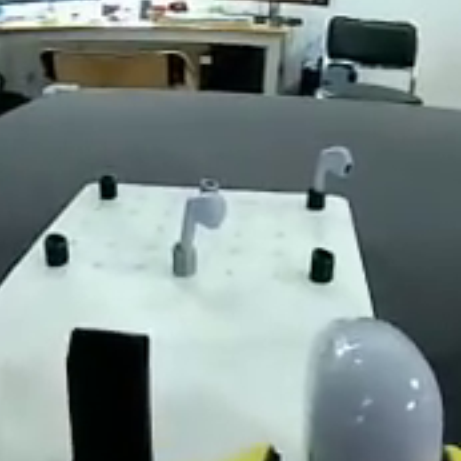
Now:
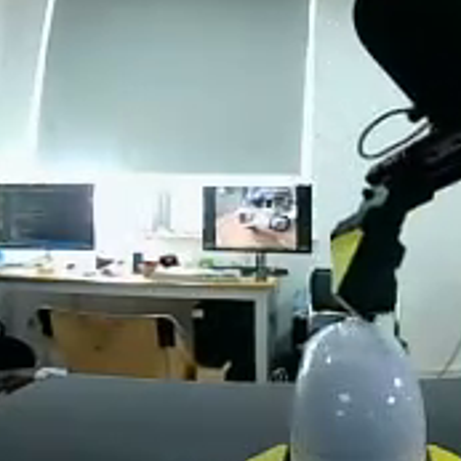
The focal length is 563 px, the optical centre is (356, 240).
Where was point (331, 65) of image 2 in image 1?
out of view
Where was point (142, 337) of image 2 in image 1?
[151, 72]
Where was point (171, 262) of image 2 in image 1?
[181, 8]
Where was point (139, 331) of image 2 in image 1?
[148, 68]
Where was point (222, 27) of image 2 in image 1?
out of view
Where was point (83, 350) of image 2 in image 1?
[88, 81]
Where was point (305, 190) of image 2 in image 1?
out of view
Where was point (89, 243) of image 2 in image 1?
out of view
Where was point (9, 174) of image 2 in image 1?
out of view
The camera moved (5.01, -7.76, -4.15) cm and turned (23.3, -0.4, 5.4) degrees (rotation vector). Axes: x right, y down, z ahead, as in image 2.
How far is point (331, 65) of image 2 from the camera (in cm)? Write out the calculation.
In image 1: out of view, so can't triangulate
Depth ≈ 287.8 cm
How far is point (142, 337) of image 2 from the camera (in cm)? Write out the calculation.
In image 1: (151, 72)
Lens distortion: too large to triangulate
Depth ≈ 149.0 cm
